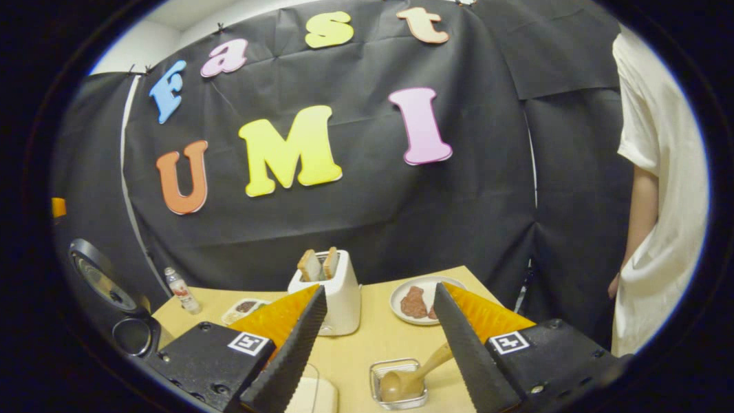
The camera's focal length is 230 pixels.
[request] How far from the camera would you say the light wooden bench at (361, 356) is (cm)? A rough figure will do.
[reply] Approx. 36 cm.
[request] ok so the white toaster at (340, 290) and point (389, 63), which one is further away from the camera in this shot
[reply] Point (389, 63).
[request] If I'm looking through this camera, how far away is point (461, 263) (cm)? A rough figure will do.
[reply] Approx. 78 cm.
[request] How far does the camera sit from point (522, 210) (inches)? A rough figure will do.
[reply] Approx. 29 in.
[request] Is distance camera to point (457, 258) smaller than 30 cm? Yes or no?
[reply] No.
